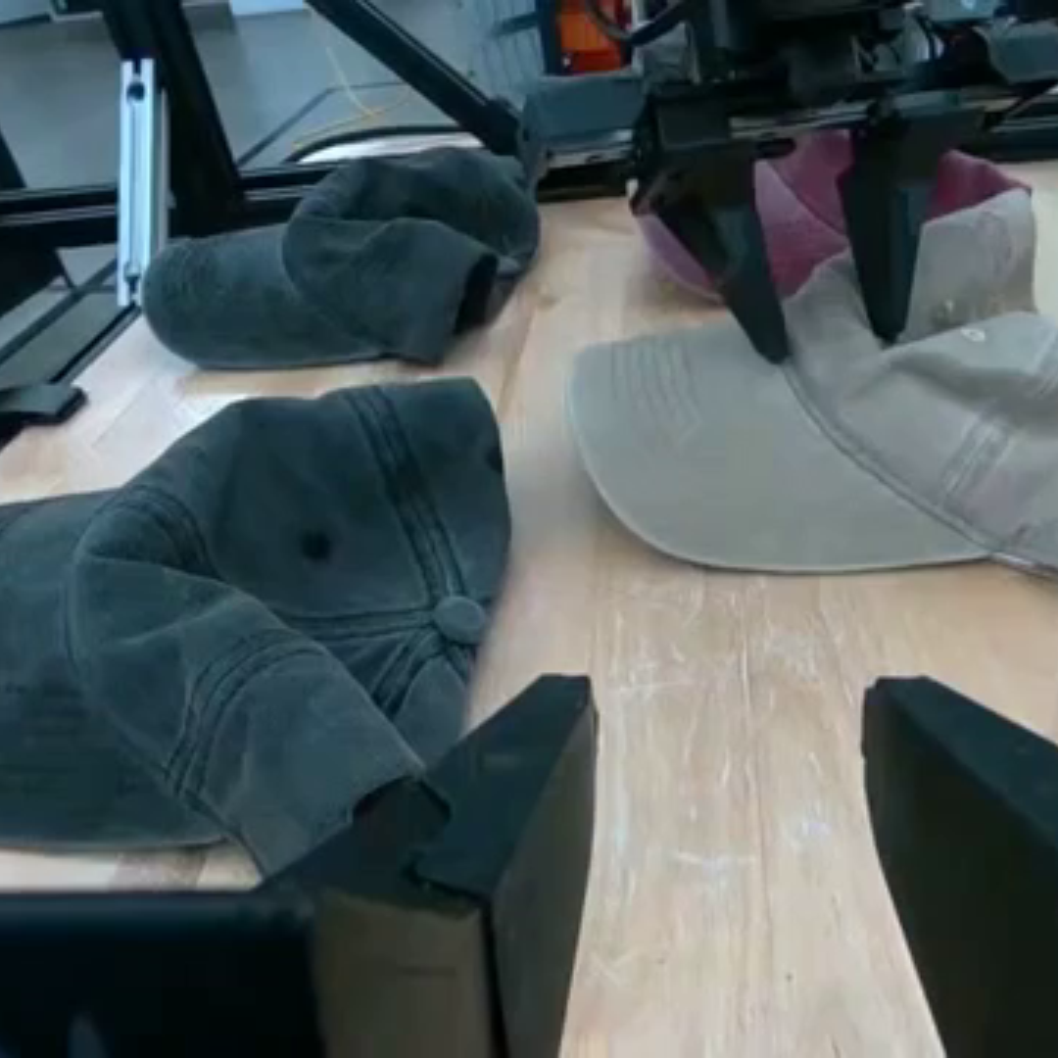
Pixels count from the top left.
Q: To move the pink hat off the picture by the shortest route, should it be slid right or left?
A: right
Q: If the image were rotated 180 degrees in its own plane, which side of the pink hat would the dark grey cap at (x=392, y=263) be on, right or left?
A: right
